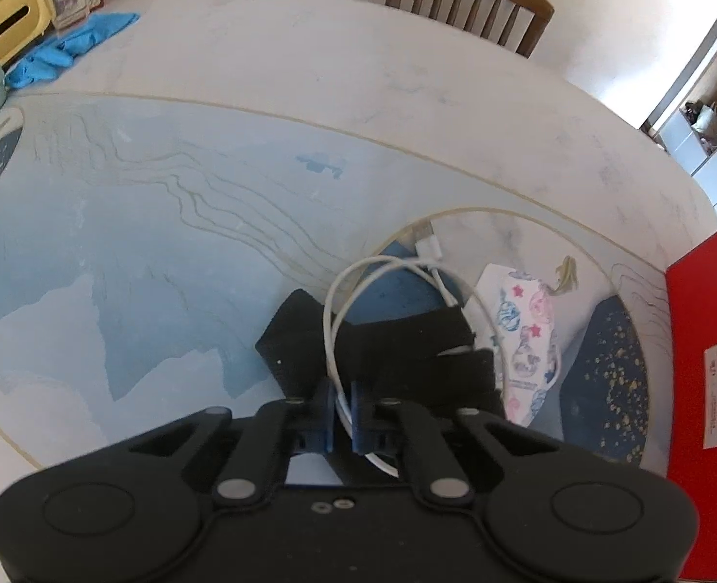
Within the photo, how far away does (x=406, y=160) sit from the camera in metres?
0.250

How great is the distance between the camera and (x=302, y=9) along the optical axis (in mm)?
350

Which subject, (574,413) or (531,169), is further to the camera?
(531,169)

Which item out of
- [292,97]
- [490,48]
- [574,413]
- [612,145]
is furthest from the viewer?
[490,48]

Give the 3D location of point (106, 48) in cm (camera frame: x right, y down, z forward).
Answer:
(-30.5, -30.3, 28.6)

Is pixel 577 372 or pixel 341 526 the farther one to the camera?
pixel 577 372

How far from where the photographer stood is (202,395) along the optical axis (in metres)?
0.162

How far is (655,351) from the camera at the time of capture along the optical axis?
220 mm

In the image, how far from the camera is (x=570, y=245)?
0.245 metres

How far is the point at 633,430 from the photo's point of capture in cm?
18.9

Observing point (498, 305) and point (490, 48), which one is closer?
point (498, 305)

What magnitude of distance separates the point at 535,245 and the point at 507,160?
8.4 cm

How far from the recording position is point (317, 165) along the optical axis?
0.235 meters

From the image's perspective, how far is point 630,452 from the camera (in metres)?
0.182

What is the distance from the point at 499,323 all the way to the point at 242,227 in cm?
16.2

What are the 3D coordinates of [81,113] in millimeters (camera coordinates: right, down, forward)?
(-256, -169, 233)

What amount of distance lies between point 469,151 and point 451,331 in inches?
6.45

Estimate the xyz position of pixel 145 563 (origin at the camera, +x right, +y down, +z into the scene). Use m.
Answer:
(-0.031, 0.040, 0.035)

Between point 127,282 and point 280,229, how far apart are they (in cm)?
9.7

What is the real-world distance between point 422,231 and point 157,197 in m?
0.174

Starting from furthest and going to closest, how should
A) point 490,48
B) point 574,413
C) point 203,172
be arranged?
point 490,48 > point 203,172 > point 574,413

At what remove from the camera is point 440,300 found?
0.206 m
